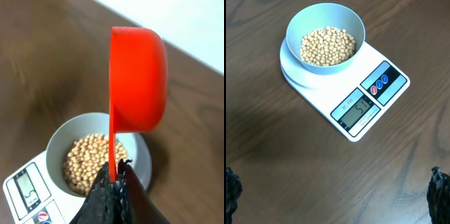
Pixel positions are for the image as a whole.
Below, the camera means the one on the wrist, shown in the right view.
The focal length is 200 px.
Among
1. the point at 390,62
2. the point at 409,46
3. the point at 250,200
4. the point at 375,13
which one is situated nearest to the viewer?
the point at 250,200

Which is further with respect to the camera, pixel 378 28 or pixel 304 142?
pixel 378 28

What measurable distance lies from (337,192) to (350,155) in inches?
2.40

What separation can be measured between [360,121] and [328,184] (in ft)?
0.363

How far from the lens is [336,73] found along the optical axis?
324 millimetres

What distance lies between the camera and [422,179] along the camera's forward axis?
31.5cm

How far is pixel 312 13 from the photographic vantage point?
13.03 inches

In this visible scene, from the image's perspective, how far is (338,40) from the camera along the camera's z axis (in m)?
0.340

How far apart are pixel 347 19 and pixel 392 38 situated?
11.7 cm

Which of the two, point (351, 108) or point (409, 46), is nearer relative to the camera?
point (351, 108)

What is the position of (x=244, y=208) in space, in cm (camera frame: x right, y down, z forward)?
(-14.1, 14.7, 30.2)

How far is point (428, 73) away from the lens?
0.377 metres

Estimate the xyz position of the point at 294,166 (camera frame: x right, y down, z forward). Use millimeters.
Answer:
(-70, 87, 323)

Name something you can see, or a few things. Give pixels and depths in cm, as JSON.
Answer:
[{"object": "bowl", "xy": [295, 25], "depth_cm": 32.2}]

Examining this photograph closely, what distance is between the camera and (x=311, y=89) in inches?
13.40

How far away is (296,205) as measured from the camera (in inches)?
11.97

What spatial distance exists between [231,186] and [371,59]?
1.039 feet

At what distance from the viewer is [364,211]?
0.301m
